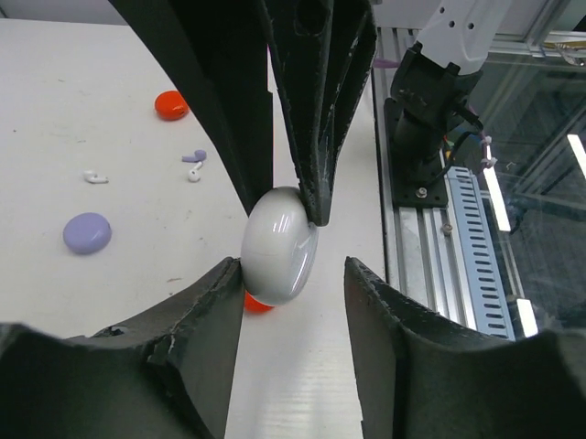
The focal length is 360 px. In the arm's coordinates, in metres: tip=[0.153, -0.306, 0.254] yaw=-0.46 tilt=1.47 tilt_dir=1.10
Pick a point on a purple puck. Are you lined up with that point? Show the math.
Purple puck: pixel (86, 232)
Where the gripper would land if it went straight down: (293, 266)
Offset right in the picture ≈ -0.235 m
Offset up in the picture ≈ 0.146 m
Picture right, in the arm's axes = (cos(yaw), sin(yaw)) = (cos(-0.46), sin(-0.46)) = (0.896, -0.444)
Picture up, in the arm's axes = (-sin(yaw), cos(yaw)) = (0.444, 0.896)
Move = offset right · picture right + offset up · picture up = -0.235 · (0.896, -0.444) + 0.146 · (0.444, 0.896) = (-0.146, 0.235) m
Target = tip + move = (0.153, -0.306) + (-0.146, 0.235) = (0.007, -0.071) m
Distance to move = √((-0.146)² + 0.235²) = 0.277 m
Lined up (within 0.02 m)? 0.277 ≥ 0.02, so no
